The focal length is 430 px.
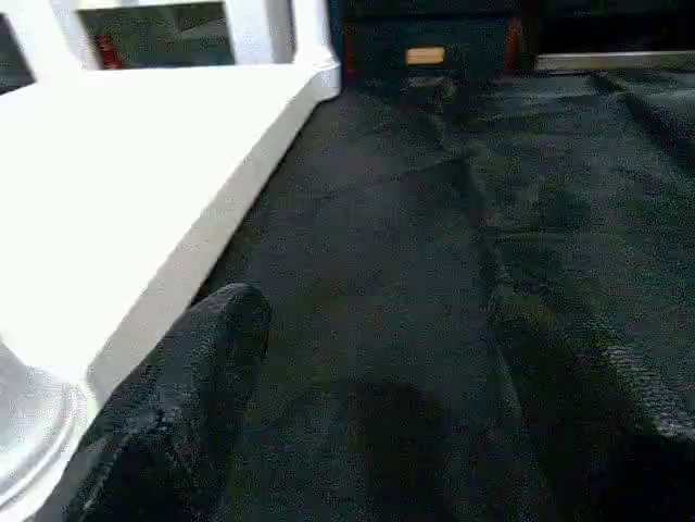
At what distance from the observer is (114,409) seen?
0.06m

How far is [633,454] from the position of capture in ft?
0.20

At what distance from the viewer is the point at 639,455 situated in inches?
2.42

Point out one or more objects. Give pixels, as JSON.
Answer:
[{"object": "black cloth", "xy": [456, 238]}]

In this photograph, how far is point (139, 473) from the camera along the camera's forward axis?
2.20 inches

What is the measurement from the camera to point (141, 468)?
5.6 cm

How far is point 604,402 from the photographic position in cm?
6.8

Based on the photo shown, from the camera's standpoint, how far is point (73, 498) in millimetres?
49
